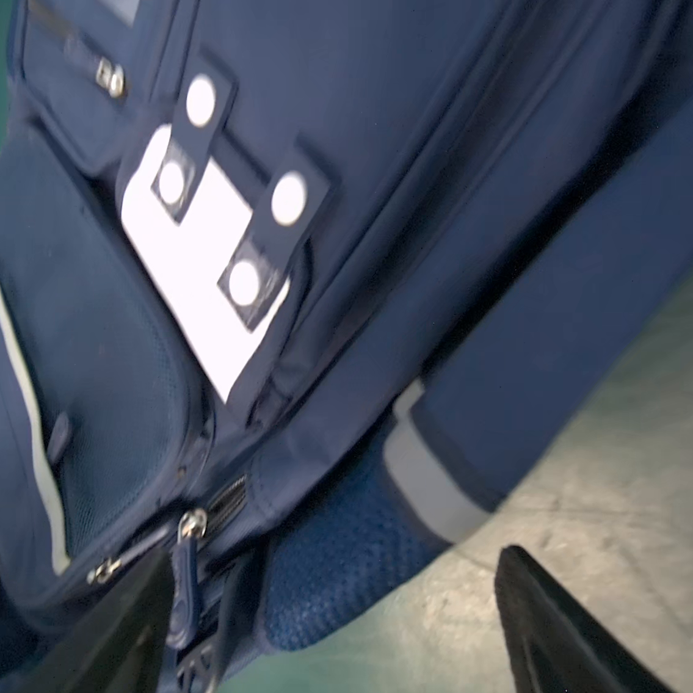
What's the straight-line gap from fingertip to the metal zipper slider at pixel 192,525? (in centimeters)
8.4
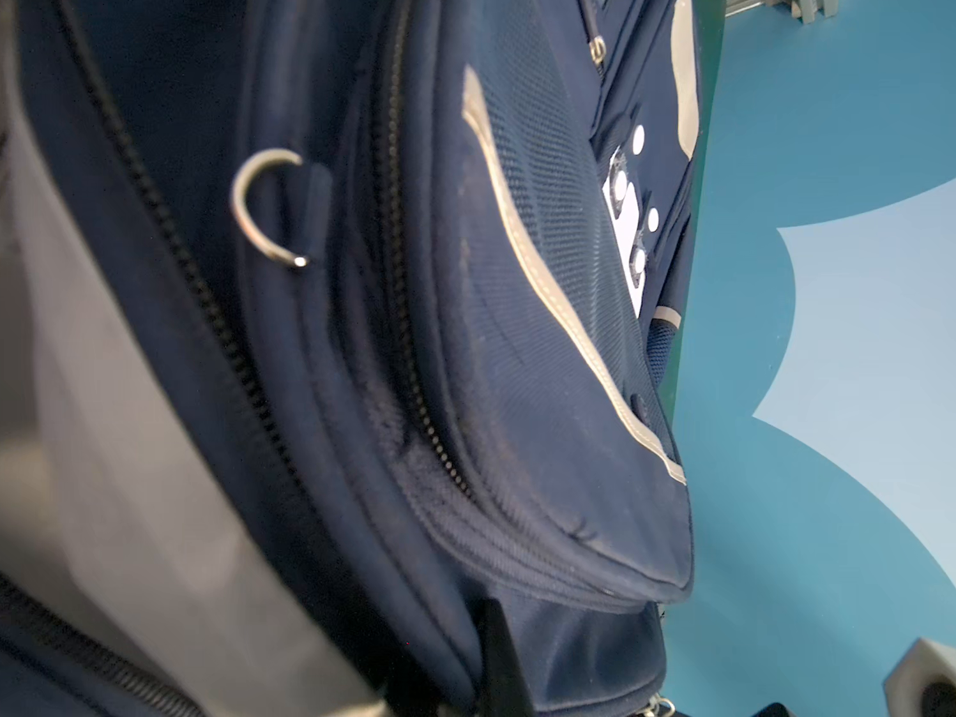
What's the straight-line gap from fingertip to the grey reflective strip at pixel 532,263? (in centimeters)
6.9
